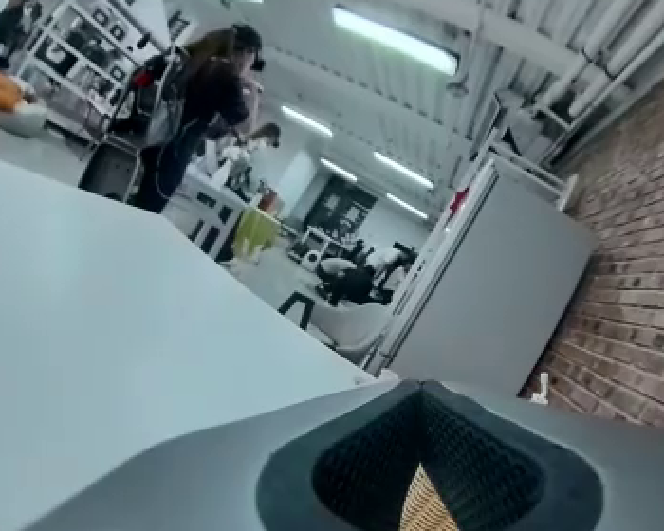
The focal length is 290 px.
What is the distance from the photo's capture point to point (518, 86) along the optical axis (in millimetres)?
1893

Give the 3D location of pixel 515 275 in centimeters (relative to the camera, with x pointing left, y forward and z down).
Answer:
(-65.0, 89.1, 4.9)

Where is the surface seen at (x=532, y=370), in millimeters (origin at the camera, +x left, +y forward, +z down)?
(-789, 957, 460)

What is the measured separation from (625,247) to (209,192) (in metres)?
2.398

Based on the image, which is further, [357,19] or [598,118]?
[357,19]

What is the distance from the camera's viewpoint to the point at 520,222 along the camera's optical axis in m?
0.888

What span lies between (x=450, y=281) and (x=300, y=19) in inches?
151.18

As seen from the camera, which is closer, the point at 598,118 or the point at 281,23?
the point at 598,118

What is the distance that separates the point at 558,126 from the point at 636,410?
218.2cm

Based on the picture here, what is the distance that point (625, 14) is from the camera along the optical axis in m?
0.559

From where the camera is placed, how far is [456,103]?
2768 millimetres

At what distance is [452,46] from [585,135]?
144.1 centimetres

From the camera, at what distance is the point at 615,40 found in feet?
2.919

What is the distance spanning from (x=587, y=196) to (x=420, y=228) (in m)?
3.202

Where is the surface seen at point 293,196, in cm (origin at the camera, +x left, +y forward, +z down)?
(68.4, 491.4, -116.5)

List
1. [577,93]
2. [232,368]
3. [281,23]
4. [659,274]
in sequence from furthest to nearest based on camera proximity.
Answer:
1. [281,23]
2. [577,93]
3. [659,274]
4. [232,368]

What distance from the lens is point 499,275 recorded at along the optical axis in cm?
90.7

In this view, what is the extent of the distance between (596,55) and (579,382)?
1.677 meters

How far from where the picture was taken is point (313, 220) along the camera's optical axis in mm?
4913

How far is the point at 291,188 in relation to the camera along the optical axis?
488.5 centimetres

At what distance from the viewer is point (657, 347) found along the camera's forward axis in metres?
0.408

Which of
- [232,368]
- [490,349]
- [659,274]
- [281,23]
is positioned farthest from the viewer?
[281,23]

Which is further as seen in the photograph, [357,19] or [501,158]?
[357,19]
